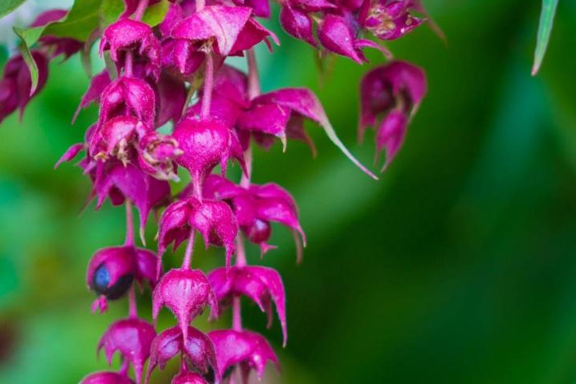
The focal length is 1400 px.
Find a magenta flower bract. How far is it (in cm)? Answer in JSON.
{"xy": [391, 103], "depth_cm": 35.8}
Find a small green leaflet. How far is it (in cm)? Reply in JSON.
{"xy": [62, 29], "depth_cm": 32.5}
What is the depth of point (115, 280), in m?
0.318
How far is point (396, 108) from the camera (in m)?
0.356
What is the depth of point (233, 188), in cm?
30.9
